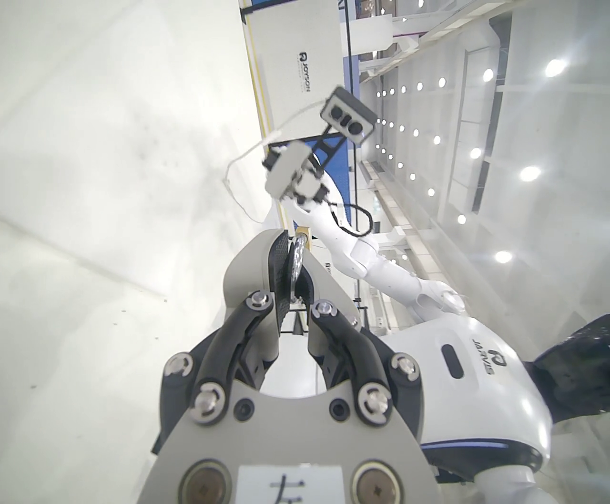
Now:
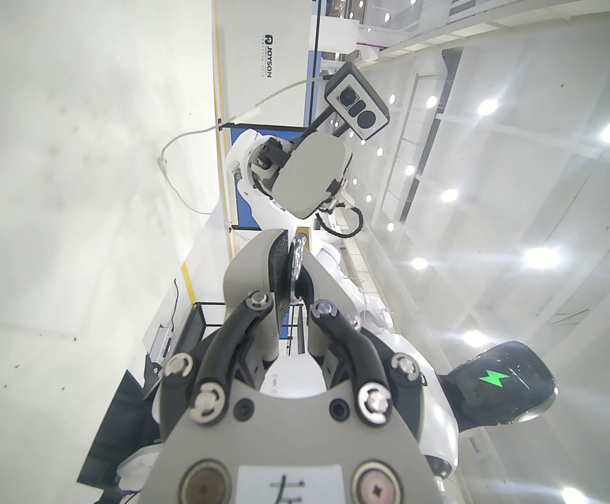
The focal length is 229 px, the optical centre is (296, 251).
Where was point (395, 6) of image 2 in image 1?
out of view
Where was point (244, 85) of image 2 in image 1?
[287, 105]
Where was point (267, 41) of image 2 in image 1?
[301, 58]
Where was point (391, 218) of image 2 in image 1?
[461, 210]
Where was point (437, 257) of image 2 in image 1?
[525, 247]
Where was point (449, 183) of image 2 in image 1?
[525, 161]
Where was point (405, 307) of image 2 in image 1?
[491, 308]
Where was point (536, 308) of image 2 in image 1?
out of view
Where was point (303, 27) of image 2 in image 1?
[334, 36]
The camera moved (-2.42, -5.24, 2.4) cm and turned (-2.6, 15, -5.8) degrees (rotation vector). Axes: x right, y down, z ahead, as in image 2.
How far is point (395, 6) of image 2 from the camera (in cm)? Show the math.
Same point in image 1: out of view, so can't triangulate
Depth by eye ≈ 614.4 cm
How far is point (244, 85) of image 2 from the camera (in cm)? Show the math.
Same point in image 1: (287, 105)
Lens distortion: small
Without the rotation = (287, 105) rotated by (2.6, -15, 5.8) degrees = (241, 81)
Shift in y = 81 - 85 = -4 px, too small to triangulate
Depth by eye ≈ 250.6 cm
